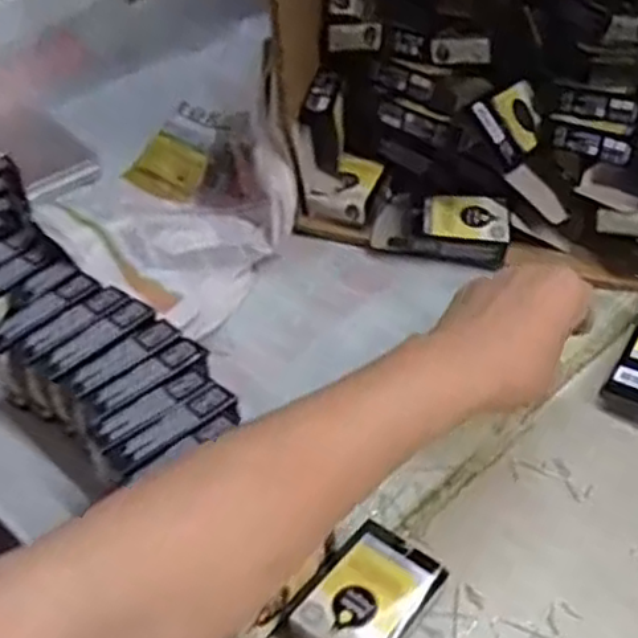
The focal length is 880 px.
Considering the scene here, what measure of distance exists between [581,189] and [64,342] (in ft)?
1.23

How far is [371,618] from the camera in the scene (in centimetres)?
44.0

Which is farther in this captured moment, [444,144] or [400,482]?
[444,144]

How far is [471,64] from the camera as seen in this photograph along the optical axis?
2.279 feet

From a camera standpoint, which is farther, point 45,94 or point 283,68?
point 45,94

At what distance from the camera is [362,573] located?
0.46 meters

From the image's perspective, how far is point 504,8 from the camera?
747mm

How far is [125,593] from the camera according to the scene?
29.1cm

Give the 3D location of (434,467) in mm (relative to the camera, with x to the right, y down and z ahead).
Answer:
(70, 90, 526)

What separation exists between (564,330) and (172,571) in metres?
0.24

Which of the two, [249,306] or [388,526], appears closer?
[388,526]

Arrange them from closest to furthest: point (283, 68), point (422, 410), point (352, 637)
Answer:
point (422, 410)
point (352, 637)
point (283, 68)

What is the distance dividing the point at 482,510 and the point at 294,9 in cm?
34.4

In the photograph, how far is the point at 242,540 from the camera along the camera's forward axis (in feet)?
1.05

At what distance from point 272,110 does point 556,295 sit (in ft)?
0.89

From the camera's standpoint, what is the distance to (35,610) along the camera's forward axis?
275 millimetres

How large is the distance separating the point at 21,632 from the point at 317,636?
19.7cm

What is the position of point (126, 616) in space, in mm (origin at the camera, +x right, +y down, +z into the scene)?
(-61, 96, 289)

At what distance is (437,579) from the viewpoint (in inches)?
17.99

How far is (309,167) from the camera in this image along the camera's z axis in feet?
2.24

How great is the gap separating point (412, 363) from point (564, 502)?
0.548ft

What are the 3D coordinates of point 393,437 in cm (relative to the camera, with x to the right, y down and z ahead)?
(3.2, 5.1, 37.6)

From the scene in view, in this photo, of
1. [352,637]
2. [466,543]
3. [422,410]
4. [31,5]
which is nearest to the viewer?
[422,410]
